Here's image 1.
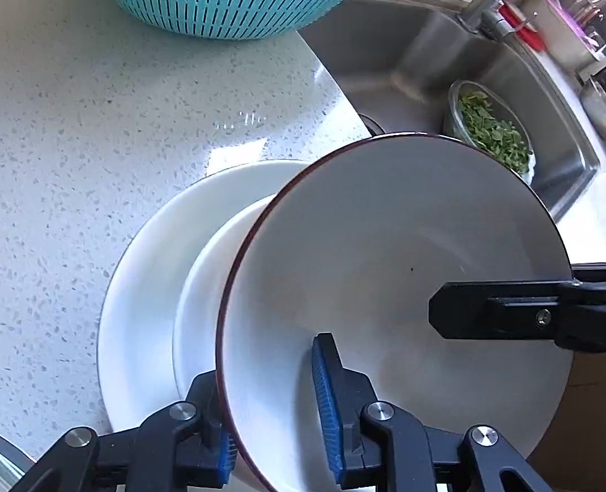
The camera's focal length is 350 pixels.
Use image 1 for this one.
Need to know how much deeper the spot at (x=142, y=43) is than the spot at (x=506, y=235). roughly 0.107 meters
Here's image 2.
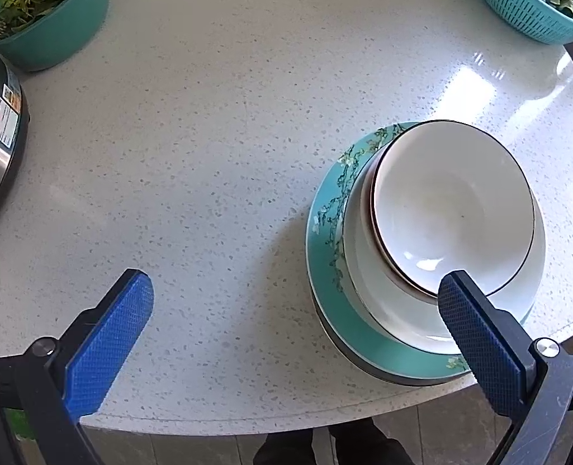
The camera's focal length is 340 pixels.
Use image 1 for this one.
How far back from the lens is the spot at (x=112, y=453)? roughly 0.061 meters
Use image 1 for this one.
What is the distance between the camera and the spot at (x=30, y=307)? roughly 0.157 meters
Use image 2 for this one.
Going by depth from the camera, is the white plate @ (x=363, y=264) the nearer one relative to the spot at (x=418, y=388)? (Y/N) Y
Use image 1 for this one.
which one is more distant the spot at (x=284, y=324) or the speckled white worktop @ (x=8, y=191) the speckled white worktop @ (x=8, y=191)
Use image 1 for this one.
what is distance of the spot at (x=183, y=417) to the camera roughly 0.072 meters
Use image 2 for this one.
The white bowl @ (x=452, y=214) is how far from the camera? roughly 0.215 meters
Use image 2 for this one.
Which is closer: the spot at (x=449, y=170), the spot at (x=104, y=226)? the spot at (x=449, y=170)
